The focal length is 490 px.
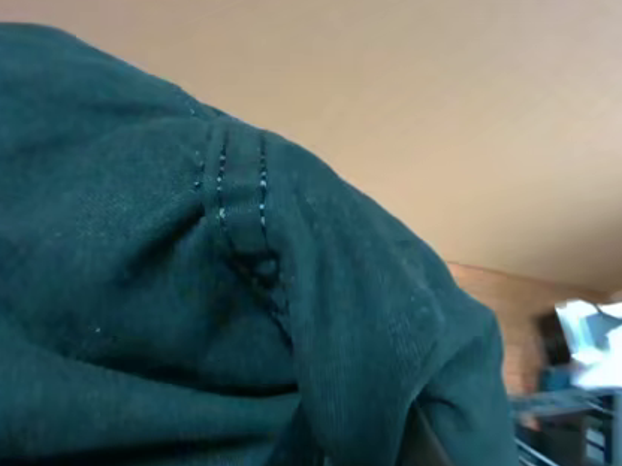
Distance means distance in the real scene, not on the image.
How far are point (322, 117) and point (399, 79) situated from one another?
0.263 ft

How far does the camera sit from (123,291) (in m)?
0.127

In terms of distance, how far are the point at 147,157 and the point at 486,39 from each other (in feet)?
1.163

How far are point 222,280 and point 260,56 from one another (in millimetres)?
312

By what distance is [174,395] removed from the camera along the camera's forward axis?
130 millimetres

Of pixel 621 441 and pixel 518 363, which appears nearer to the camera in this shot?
pixel 621 441

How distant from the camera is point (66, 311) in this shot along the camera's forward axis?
13.0 centimetres

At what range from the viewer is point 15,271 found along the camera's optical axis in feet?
0.428

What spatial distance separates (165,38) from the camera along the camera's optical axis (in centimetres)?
37.6

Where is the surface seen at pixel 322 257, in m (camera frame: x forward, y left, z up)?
(0.100, -0.003, -0.005)

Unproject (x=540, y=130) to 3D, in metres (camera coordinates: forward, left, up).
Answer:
(0.493, -0.246, 0.110)

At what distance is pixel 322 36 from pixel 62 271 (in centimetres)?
31.2

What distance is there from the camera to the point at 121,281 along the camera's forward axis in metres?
0.126

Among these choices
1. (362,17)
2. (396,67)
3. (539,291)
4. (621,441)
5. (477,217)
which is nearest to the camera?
(621,441)

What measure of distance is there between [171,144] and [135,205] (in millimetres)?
18

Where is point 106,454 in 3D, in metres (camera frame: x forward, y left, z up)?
(0.131, 0.052, -0.057)

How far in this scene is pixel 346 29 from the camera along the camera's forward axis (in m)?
0.377

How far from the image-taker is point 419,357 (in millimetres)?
85

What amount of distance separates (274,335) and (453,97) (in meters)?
0.384

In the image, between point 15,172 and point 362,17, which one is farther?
point 362,17

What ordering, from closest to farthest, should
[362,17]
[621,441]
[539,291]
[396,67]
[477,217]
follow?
[621,441]
[362,17]
[396,67]
[477,217]
[539,291]

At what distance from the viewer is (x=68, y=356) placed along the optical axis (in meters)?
0.134

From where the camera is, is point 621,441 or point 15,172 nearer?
point 15,172
